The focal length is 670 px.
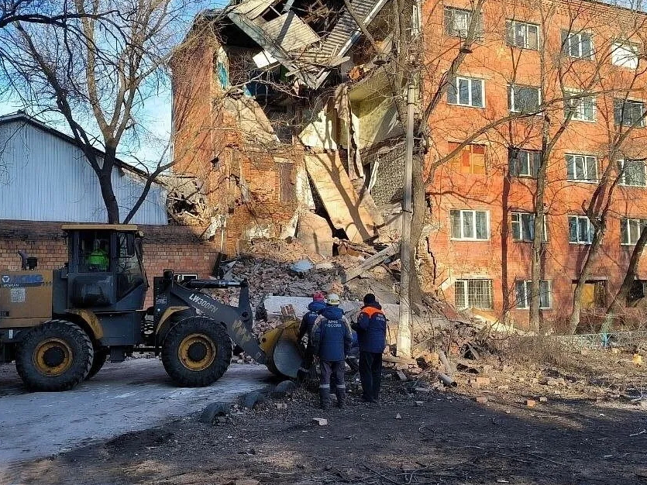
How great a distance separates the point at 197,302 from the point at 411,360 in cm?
471

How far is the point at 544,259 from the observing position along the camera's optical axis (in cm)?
2605

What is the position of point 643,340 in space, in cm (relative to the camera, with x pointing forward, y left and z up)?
(1964, -928, -284)

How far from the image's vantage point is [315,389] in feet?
35.7

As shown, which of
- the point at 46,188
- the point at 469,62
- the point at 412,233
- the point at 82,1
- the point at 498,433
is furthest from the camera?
the point at 469,62

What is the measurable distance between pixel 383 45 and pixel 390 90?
138 inches

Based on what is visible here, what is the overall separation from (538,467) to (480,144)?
1977 centimetres

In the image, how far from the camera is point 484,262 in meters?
25.1

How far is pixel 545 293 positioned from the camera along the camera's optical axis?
26.1 m

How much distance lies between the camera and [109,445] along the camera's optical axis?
7.88 meters

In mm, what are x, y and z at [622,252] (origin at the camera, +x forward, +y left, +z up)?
(27964, -12395, -390)

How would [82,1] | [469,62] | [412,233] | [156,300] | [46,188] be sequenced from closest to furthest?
[156,300] → [82,1] → [412,233] → [46,188] → [469,62]

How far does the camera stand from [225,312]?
458 inches

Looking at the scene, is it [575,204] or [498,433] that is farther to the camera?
[575,204]

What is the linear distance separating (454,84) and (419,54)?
28.5ft

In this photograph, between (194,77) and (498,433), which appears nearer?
(498,433)

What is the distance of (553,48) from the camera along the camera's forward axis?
84.7 ft

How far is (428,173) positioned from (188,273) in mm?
8366

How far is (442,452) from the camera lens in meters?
7.33

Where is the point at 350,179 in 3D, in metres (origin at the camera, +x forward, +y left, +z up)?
(26.27, -1.06, 2.49)

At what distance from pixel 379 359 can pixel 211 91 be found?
15.4m

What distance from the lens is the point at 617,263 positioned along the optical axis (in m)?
27.7

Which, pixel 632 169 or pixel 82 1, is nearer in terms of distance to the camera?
pixel 82 1
